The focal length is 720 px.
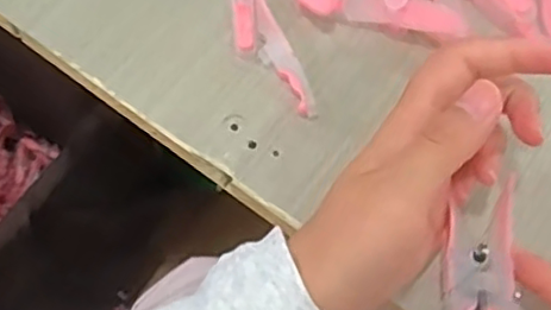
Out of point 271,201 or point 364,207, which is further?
point 271,201

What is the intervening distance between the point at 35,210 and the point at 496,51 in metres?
0.51

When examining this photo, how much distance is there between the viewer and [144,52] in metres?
0.34

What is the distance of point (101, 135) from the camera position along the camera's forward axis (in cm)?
68.2

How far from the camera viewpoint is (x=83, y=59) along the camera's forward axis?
334 millimetres

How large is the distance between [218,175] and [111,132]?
15.20 inches

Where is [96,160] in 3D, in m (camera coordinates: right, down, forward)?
(-0.169, 0.006, 0.677)

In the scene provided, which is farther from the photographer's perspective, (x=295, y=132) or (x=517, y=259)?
(x=295, y=132)

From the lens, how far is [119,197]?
68.4 centimetres

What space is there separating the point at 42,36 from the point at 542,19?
0.786 feet

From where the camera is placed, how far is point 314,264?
0.24 m

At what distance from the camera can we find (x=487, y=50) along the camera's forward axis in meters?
0.26

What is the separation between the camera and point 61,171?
0.67 m

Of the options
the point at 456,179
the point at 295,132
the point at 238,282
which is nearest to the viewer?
the point at 238,282

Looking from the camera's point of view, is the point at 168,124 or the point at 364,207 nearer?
the point at 364,207

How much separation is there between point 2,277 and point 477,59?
1.708 feet

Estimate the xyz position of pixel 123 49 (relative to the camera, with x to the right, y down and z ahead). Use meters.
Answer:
(-0.072, -0.050, 0.338)

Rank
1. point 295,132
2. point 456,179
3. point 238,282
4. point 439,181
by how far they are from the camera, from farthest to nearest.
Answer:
1. point 295,132
2. point 456,179
3. point 238,282
4. point 439,181

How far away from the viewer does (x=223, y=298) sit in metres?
0.26

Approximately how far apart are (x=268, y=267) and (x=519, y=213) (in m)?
0.12

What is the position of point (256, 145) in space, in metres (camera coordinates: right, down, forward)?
(-0.009, -0.004, 0.322)

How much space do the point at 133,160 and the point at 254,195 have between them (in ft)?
1.30

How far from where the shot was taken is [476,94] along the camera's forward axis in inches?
9.29
